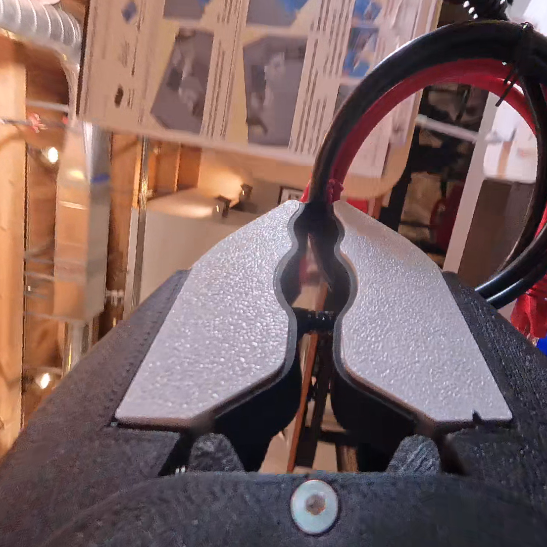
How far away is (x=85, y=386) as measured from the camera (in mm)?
75

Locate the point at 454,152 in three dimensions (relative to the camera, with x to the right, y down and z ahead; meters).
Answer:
(1.134, -0.759, 2.318)

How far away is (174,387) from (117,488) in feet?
0.054

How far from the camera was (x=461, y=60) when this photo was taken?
0.373 ft

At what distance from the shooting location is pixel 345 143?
0.123 m

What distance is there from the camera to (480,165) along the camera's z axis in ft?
1.754

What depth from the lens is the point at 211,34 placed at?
0.462 metres

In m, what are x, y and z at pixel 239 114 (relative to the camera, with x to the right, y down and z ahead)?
(-0.038, -0.192, 0.465)

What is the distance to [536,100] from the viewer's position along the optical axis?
4.83 inches

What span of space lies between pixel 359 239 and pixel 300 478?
2.48 inches

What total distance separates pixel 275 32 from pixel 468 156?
230.1 cm

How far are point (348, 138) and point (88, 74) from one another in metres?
0.559

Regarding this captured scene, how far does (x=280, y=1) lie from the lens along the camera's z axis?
1.380 feet

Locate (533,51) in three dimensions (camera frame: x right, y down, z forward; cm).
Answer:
(8.3, -7.1, 11.2)

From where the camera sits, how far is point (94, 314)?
369.1cm

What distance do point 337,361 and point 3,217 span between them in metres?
3.608

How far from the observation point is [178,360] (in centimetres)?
7.8
